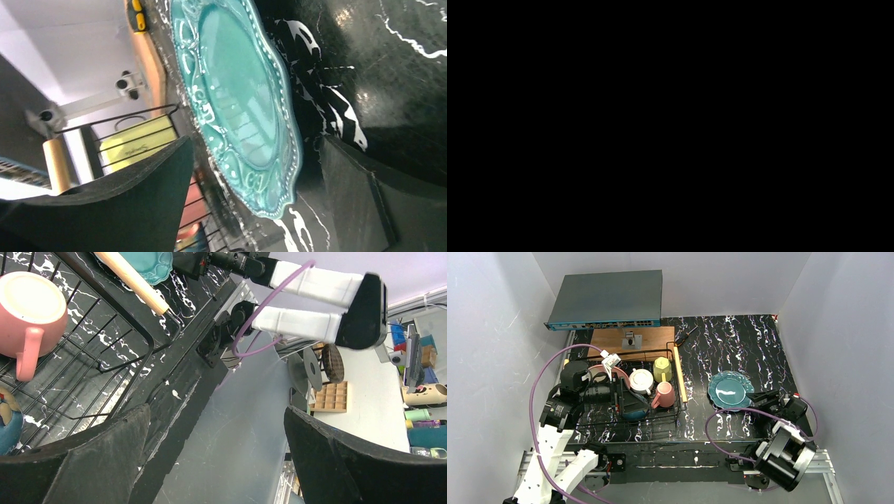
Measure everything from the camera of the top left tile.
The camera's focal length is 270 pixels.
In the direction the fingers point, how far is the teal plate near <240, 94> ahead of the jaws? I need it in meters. 0.069m in the pointing direction.
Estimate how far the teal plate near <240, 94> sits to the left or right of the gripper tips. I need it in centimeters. It comes to 1.5cm to the left.
